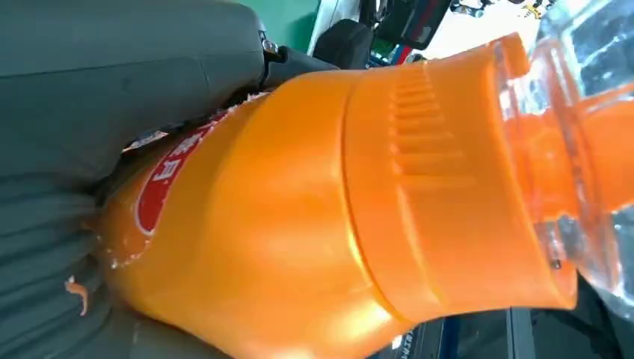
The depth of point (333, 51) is 0.834 meters.
